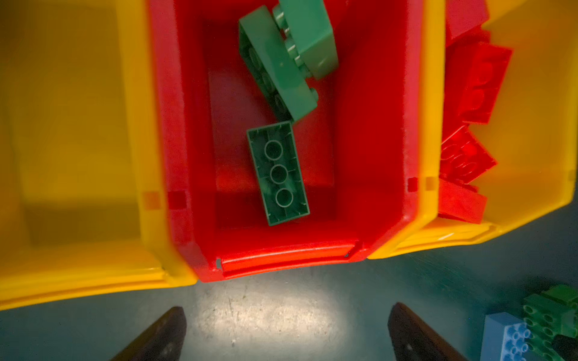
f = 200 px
Q: If the green lego at (271, 139) should be pushed away from the blue brick at (506, 332), do the fingers go on its left or right side in the camera image?
A: right
Q: Which direction, left or right, must x grow across the image so that the blue brick at (506, 332) gets a larger x than the green lego at (271, 139)?
A: right
Q: Is the sign of range_to(the green brick at (302, 18)) minus range_to(the blue brick at (506, 332)) positive or negative?
A: negative
